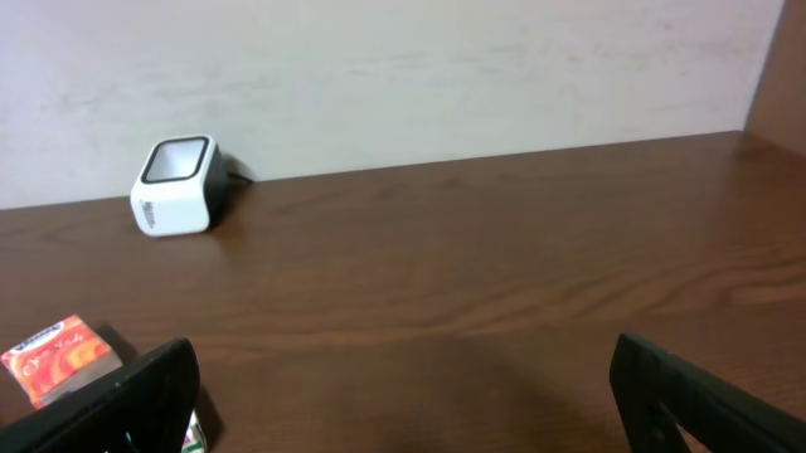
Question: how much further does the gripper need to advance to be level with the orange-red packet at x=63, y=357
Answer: ~15.0 centimetres

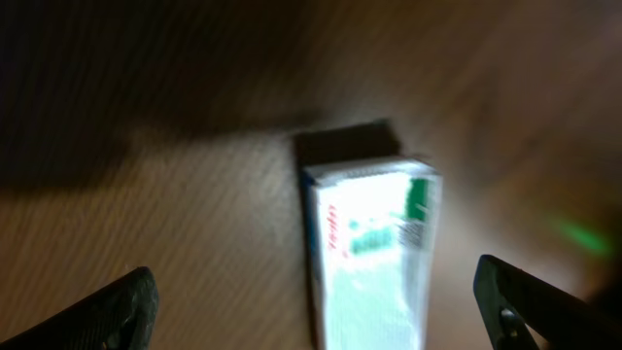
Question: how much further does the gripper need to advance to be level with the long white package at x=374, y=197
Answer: ~4.8 centimetres

